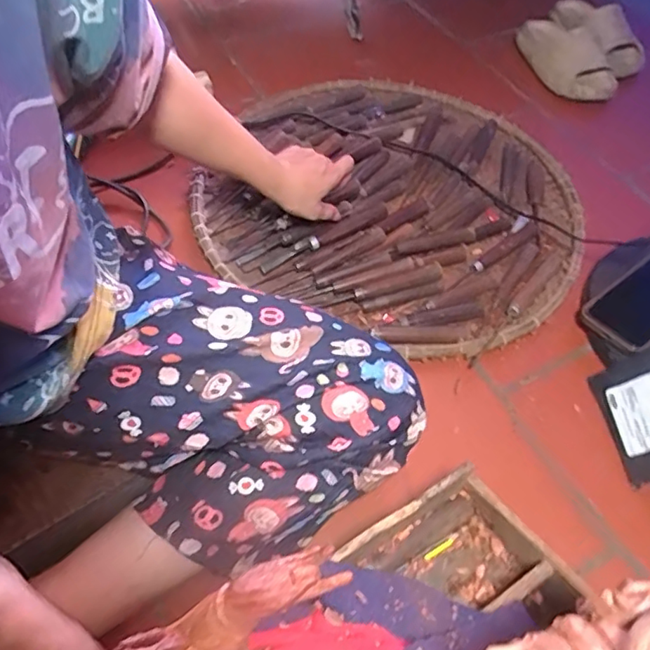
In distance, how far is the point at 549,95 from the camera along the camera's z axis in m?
0.92

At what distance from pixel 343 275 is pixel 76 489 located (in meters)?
0.37

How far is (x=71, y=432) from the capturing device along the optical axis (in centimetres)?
44.1

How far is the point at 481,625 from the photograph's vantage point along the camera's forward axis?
1.282 feet

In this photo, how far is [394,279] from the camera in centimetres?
67.5

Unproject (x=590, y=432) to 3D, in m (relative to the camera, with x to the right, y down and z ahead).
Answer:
(0.287, 0.116, 0.605)

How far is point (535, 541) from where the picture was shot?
453mm

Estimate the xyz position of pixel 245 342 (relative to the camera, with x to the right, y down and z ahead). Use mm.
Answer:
(-64, 14, 450)

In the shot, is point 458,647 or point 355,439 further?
point 355,439

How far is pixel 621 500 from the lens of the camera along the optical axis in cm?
56.1

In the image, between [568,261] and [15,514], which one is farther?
[568,261]

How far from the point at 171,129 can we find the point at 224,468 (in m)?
0.30

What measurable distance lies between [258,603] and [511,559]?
299 mm

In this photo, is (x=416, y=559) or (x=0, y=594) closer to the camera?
(x=0, y=594)

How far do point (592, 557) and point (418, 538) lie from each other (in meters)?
0.18

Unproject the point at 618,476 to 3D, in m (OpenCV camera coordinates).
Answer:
(0.301, 0.156, 0.575)

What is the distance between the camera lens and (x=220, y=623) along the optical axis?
0.27 m

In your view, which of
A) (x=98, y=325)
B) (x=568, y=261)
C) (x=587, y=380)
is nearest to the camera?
(x=98, y=325)

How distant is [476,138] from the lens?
2.766ft

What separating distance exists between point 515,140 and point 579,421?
45.1cm

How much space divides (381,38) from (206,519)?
0.97 meters

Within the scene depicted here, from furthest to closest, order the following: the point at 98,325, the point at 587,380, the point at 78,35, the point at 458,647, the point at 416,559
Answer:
the point at 587,380, the point at 416,559, the point at 98,325, the point at 458,647, the point at 78,35

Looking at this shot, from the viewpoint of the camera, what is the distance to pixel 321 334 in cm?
47.7
